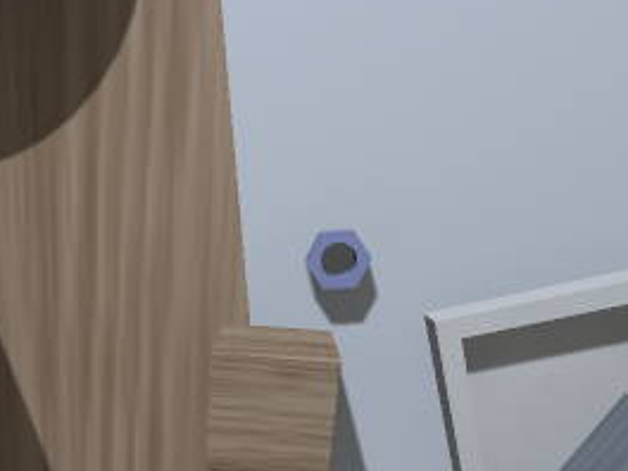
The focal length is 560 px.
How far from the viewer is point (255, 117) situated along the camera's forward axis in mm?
167

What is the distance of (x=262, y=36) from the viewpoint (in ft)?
0.543

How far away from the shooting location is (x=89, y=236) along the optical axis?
166mm

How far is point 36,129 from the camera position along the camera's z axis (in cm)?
16.4

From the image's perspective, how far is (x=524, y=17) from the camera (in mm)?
170

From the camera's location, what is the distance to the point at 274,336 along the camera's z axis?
0.518ft

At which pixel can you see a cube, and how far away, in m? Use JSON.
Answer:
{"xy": [272, 400], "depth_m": 0.139}

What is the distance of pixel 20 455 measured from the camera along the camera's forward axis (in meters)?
0.169

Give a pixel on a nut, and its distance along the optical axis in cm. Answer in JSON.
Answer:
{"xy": [338, 277], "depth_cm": 16.5}

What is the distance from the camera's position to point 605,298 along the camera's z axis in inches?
6.44
